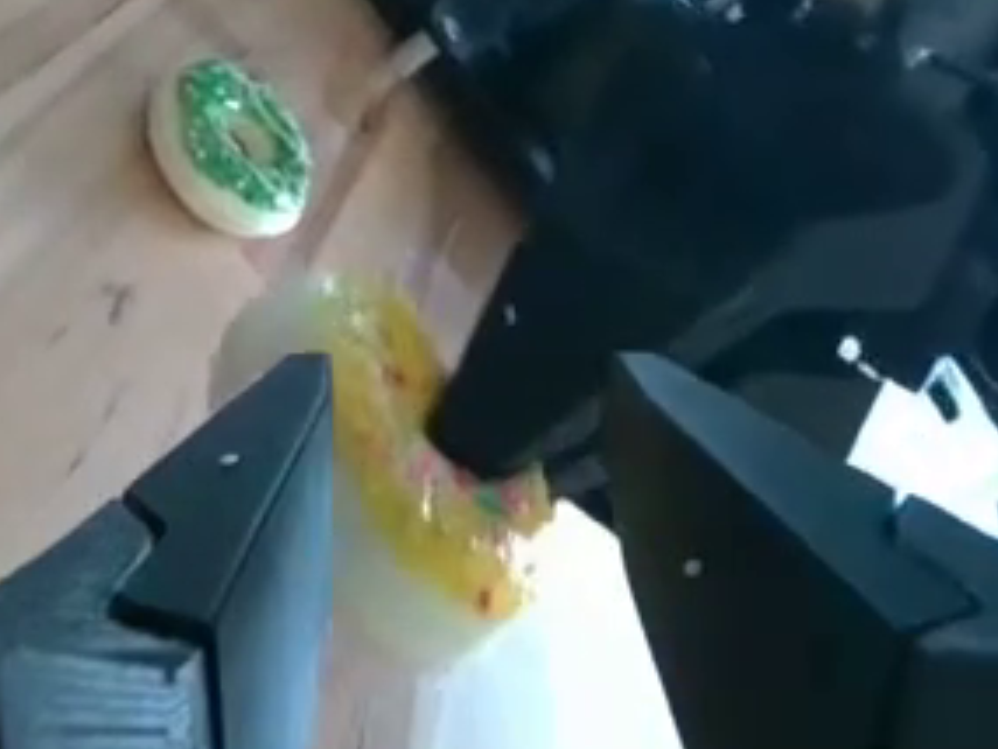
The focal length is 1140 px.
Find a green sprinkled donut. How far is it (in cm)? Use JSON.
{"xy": [232, 152], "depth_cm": 28.5}
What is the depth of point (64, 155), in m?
0.261
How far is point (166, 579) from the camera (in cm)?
6.4
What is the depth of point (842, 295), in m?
0.162
